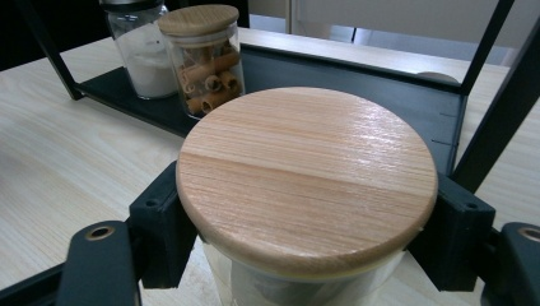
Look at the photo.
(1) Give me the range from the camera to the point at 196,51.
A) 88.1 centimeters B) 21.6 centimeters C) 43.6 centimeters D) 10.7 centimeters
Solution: B
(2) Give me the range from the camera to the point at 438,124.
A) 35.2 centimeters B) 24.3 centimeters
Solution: B
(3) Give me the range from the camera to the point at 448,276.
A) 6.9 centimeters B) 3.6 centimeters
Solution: A
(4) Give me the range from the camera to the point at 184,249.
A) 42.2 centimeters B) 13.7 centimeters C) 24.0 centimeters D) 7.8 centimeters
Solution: D
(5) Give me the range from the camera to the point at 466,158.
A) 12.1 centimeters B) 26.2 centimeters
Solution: A
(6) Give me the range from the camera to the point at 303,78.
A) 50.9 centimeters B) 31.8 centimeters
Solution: B
